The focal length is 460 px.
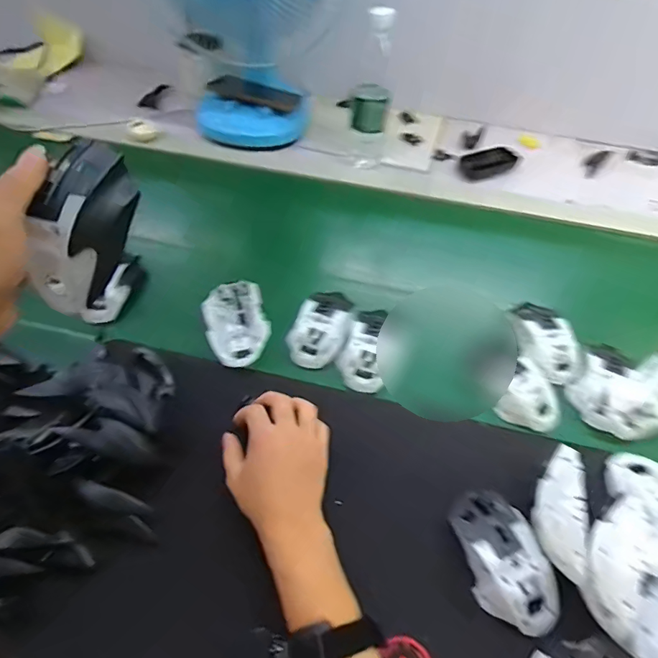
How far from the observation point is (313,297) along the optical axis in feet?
1.829

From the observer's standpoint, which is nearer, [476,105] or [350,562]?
[350,562]

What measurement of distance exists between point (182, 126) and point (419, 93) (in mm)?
474

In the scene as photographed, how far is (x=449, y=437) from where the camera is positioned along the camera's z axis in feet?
1.710

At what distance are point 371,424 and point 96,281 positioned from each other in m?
0.347

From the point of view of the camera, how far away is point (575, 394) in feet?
1.695

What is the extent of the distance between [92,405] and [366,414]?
295mm

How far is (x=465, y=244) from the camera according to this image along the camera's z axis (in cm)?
69.6

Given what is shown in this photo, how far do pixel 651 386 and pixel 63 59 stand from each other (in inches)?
52.41

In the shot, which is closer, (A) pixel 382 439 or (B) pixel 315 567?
(B) pixel 315 567

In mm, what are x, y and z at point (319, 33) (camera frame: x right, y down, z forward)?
(-16, -481, 741)

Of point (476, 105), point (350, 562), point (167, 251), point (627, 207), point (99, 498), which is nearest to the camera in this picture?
point (99, 498)

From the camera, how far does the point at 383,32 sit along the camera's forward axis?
671mm

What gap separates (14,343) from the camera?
511 mm

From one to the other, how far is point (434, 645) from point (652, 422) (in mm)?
339

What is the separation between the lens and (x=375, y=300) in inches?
23.10

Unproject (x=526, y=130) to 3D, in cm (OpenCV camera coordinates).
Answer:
(38.1, -38.3, 87.8)

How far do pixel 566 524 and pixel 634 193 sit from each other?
2.181 feet

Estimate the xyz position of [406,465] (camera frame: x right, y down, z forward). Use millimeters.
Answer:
(90, 160, 534)

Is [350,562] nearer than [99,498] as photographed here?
No

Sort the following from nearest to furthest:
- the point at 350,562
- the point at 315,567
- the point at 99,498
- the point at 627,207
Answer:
the point at 315,567
the point at 99,498
the point at 350,562
the point at 627,207

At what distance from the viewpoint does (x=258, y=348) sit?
529 millimetres

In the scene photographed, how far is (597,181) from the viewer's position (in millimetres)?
808
